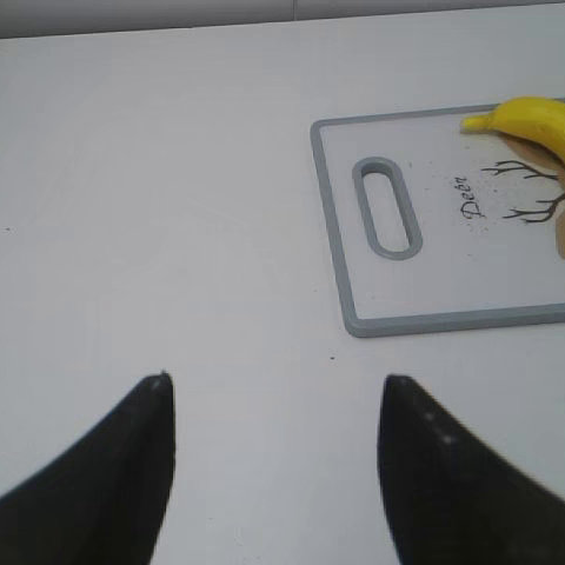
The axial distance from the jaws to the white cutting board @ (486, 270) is 0.284 m.
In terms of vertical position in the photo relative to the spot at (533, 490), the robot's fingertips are further up.
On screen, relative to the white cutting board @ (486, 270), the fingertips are lower.
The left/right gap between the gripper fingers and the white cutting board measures 0.153 m to the right.
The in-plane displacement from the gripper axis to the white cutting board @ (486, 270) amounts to 0.153 m to the right and 0.074 m down.
